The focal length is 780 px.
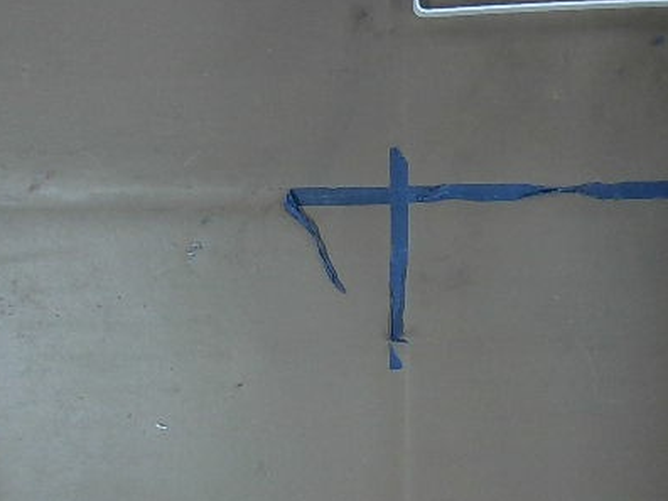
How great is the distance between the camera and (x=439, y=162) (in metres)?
0.45

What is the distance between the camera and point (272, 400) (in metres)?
0.46

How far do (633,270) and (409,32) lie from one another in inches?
7.36

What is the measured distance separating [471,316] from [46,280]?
24.7 cm

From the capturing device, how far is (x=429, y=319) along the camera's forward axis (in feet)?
1.50

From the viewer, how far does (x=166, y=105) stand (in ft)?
1.46

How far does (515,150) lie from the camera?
448mm

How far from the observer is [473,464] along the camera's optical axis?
0.47m

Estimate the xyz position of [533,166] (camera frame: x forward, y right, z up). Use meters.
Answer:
(0.448, 0.113, 0.048)

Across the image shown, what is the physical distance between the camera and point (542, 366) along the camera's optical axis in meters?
0.46

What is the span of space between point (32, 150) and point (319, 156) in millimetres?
162

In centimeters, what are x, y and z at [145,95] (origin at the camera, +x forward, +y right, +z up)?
(44.4, -10.5, 8.7)

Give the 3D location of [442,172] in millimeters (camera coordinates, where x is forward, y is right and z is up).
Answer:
(449, 62, 44)

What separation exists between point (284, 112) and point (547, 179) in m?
0.15

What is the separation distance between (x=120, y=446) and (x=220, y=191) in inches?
6.44

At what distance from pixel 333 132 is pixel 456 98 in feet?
0.23

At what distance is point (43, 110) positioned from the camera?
445 mm

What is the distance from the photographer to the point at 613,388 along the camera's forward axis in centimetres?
46.1
